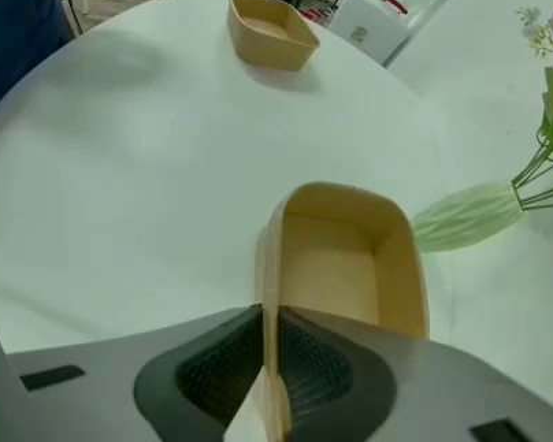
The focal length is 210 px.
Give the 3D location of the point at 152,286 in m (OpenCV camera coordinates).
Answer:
(-0.084, 0.046, 0.126)

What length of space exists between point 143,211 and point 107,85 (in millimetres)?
147

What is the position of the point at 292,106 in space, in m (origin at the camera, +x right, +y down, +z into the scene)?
(0.020, -0.138, 0.226)

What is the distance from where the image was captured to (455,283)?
0.809 ft

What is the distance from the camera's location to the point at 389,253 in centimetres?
15.3

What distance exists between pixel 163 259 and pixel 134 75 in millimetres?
194

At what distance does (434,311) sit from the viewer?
0.718ft

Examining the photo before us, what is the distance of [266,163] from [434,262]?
0.830ft

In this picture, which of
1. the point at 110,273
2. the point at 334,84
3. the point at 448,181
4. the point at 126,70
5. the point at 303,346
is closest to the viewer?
the point at 303,346

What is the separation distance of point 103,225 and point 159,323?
8.0 centimetres

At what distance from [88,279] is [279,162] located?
185mm

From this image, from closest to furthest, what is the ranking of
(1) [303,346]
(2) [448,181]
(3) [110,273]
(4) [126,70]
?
(1) [303,346], (3) [110,273], (4) [126,70], (2) [448,181]

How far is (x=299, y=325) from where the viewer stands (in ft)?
0.31

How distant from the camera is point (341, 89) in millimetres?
281

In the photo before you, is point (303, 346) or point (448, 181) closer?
point (303, 346)

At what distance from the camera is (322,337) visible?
7.9 centimetres

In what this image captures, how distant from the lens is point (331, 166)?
0.717 ft

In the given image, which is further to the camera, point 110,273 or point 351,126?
point 351,126

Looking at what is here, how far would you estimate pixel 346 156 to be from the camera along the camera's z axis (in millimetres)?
233

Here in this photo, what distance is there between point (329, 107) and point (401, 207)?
0.17 m

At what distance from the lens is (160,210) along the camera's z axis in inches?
5.57

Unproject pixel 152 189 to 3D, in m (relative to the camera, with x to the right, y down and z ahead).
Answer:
(-0.096, -0.023, 0.143)
